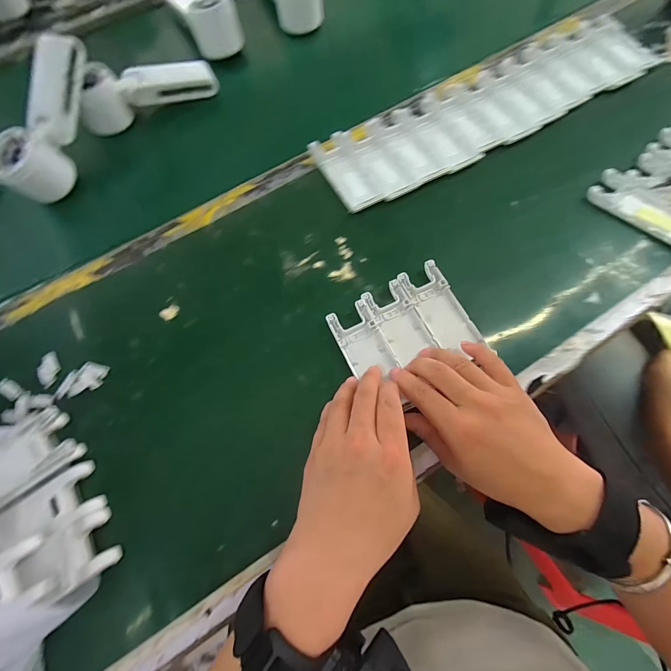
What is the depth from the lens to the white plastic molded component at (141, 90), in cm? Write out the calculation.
Opposite edges: (81, 90), (219, 89)
Physical span parallel to the image plane: about 16.7 cm
Apparent span = sqrt((219 - 81)^2 + (90 - 89)^2) = 138 px
Focal length: about 340 px
Depth = focal length * physical span / apparent span = 340 * 16.7 / 138 = 41.1 cm
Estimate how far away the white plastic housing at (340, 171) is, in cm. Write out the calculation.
Opposite edges: (313, 141), (366, 208)
Physical span parallel to the image plane: about 9.2 cm
Apparent span = sqrt((366 - 313)^2 + (208 - 141)^2) = 85 px
Depth = focal length * physical span / apparent span = 340 * 9.2 / 85 = 36.8 cm
